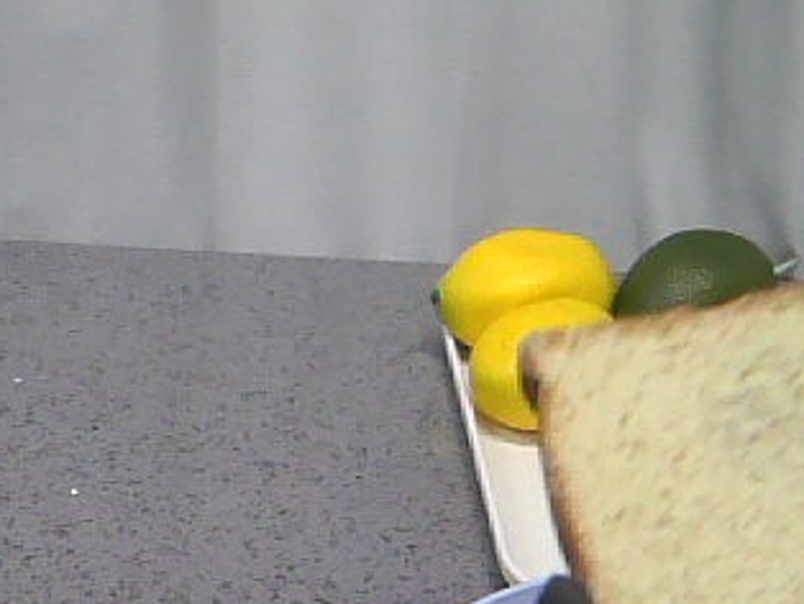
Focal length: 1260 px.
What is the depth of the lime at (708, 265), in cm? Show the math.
Physical span ≈ 6.4 cm
Edge pixels: (626, 277), (768, 258)
Apparent span = √((768 - 626)² + (277 - 258)²) = 143 px
Depth = focal length × physical span / apparent span = 1260 × 6.4 / 143 = 56.4 cm
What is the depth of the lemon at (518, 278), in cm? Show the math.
Physical span ≈ 7.9 cm
Edge pixels: (434, 301), (602, 256)
Apparent span = √((602 - 434)² + (301 - 256)²) = 174 px
Depth = focal length × physical span / apparent span = 1260 × 7.9 / 174 = 57.2 cm
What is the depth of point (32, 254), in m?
0.719
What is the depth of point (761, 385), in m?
0.257
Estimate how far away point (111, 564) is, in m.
0.460
